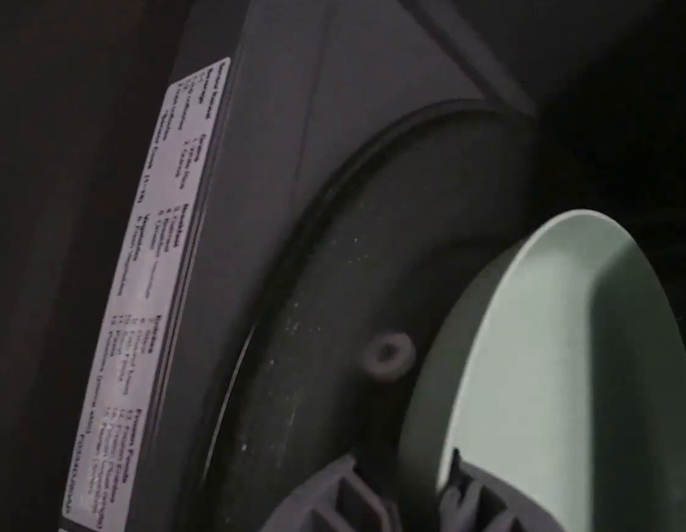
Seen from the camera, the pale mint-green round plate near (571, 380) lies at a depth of 195 millimetres.
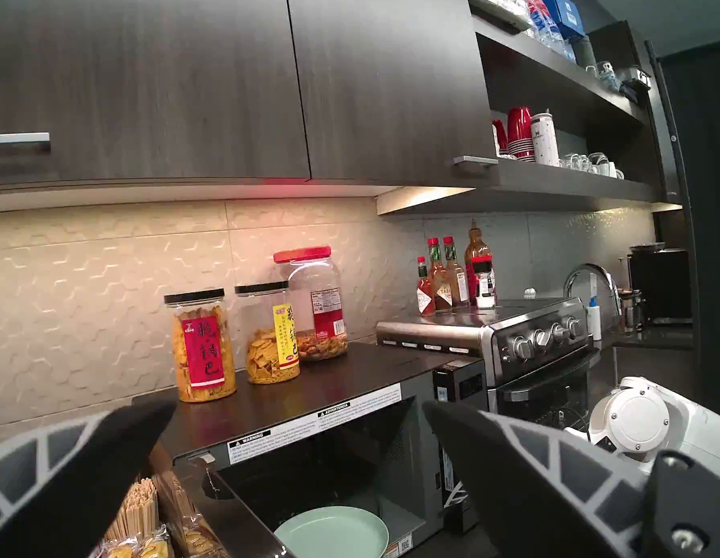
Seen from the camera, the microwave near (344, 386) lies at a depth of 594 millimetres.
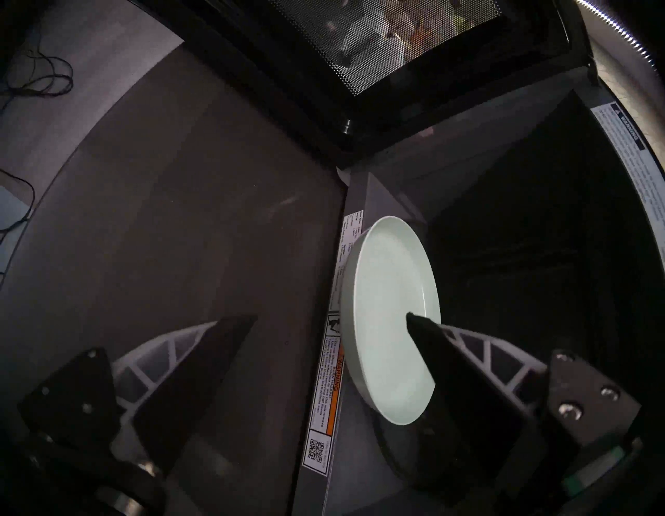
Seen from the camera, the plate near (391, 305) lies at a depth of 255 millimetres.
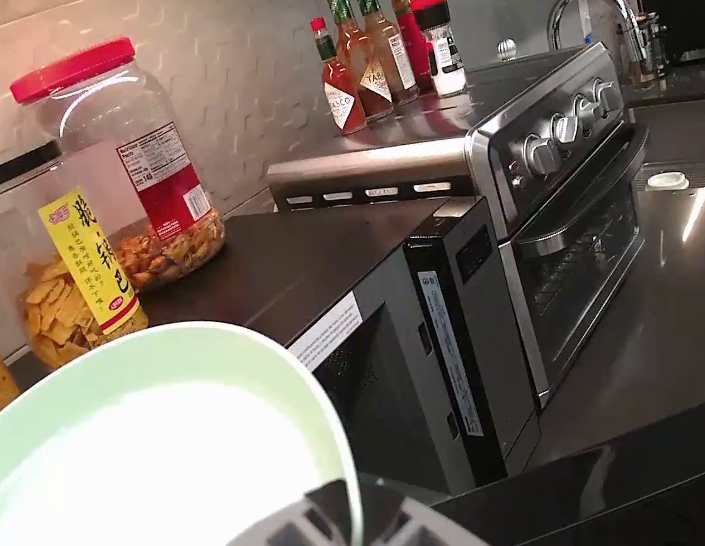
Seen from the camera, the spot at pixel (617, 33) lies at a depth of 1496 millimetres.
